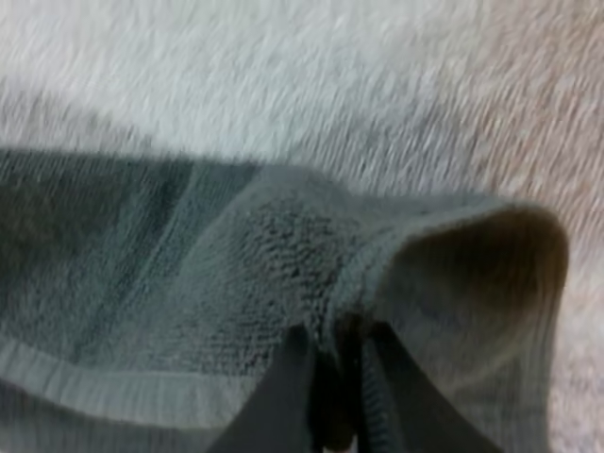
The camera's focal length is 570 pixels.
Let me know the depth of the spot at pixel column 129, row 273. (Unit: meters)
approx. 0.258 m
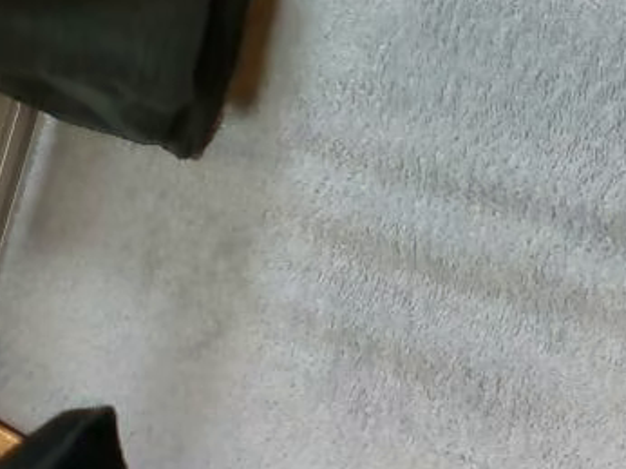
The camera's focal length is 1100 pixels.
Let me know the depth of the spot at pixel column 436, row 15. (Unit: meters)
approx. 0.467 m
